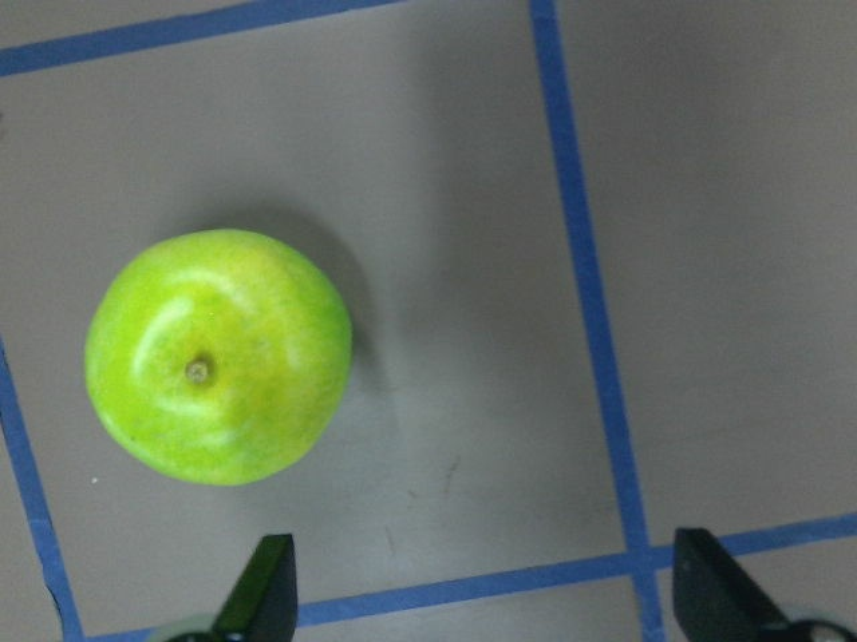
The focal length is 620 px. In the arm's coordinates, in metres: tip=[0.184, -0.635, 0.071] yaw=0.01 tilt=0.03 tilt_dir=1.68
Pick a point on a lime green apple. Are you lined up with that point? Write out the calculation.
Lime green apple: pixel (218, 357)
Spot straight below the gripper: (466, 451)
Offset right in the picture ~ -0.077 m
Offset up in the picture ~ 0.046 m
Picture right, in the arm's axes = (cos(yaw), sin(yaw)) = (cos(0.01), sin(0.01)) = (1.000, 0.010)
Picture up, in the arm's axes = (-sin(yaw), cos(yaw)) = (-0.010, 1.000)
Move = offset right * picture right + offset up * picture up = -0.077 * (1.000, 0.010) + 0.046 * (-0.010, 1.000) = (-0.077, 0.045) m
Goal = tip + move = (0.184, -0.635) + (-0.077, 0.045) = (0.107, -0.590) m
Length of the move = sqrt((-0.077)**2 + 0.045**2) = 0.089 m
Lined up (within 0.02 m)? 0.089 >= 0.02, so no
